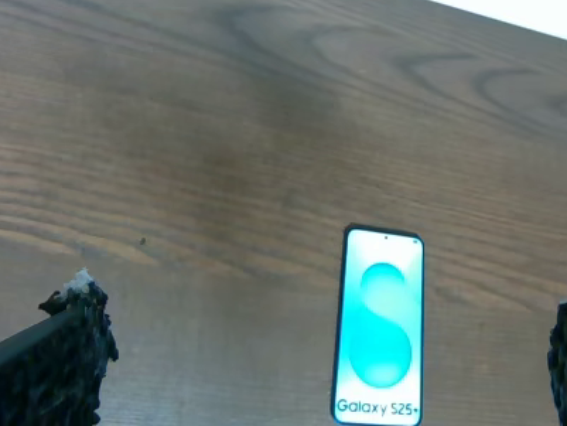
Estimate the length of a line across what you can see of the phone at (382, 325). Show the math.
Physical size ≈ 7.6 cm
Edges: (338, 324), (423, 326)
Size in pixels = √((423 - 338)² + (326 - 324)²) = 85 px
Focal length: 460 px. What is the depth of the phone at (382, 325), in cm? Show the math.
Depth = focal length × physical size / size in pixels = 460 × 7.6 / 85 = 41.1 cm
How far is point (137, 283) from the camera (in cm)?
35.7
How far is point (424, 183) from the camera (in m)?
0.46
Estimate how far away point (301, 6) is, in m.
0.50
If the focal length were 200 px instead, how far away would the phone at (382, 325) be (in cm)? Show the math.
Depth = focal length × physical size / size in pixels = 200 × 7.6 / 85 = 17.9 cm
